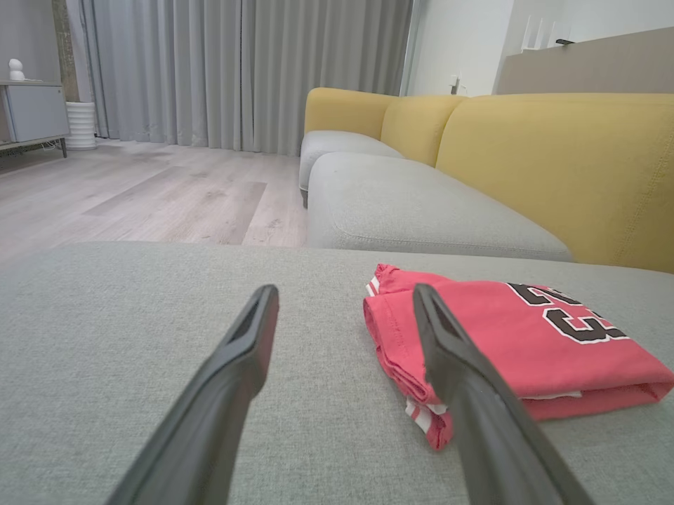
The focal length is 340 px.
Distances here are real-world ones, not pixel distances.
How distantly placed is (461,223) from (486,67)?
1538mm

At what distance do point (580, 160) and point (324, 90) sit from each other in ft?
7.71

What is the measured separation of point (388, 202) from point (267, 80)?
122.52 inches

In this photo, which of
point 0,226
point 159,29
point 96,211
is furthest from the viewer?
point 159,29

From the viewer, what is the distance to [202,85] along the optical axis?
3343mm

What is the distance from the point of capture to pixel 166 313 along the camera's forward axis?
29.1 centimetres

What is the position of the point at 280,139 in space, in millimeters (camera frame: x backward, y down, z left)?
(-3593, -1166, 582)

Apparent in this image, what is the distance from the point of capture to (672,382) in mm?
230

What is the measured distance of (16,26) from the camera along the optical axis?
2.30 m

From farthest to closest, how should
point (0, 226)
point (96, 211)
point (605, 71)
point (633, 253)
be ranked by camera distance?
point (96, 211) > point (0, 226) > point (605, 71) > point (633, 253)

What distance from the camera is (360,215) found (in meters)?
0.72

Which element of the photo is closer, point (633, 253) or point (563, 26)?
point (633, 253)

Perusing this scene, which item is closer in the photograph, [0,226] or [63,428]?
[63,428]

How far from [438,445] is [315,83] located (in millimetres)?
3680

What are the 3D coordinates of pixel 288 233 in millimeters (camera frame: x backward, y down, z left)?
(-1536, -83, 213)

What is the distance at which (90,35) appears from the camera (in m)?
3.09

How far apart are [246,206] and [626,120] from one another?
1.58 meters

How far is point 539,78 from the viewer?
56.10 inches

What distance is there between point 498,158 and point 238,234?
1.04 metres

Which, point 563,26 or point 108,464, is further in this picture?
point 563,26

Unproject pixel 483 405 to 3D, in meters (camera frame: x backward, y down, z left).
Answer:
(-0.064, 0.030, -0.028)

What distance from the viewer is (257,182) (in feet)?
7.79

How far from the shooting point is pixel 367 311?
28.2cm
